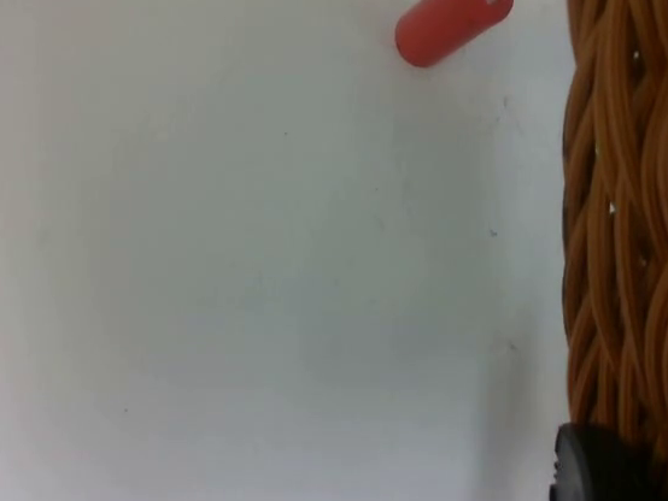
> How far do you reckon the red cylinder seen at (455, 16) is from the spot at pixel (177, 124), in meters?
0.14
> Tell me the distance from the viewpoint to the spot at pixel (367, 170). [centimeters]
37
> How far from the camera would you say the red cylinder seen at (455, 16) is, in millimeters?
345
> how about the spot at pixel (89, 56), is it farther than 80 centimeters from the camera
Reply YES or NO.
NO
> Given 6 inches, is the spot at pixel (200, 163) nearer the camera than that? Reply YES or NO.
NO
